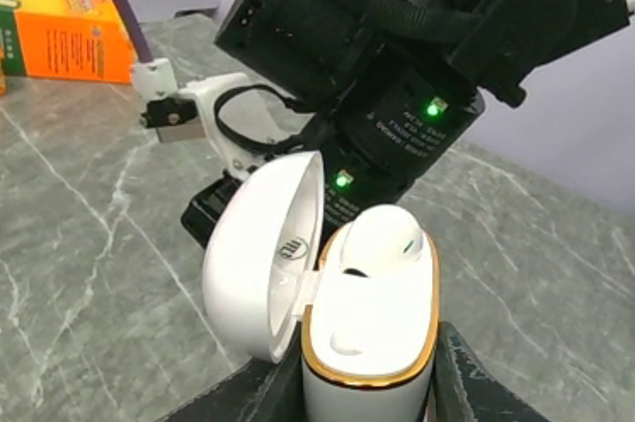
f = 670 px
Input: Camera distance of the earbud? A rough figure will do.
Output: 13 cm
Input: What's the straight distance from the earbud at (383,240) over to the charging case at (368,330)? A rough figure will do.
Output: 2 cm
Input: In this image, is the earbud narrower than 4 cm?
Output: yep
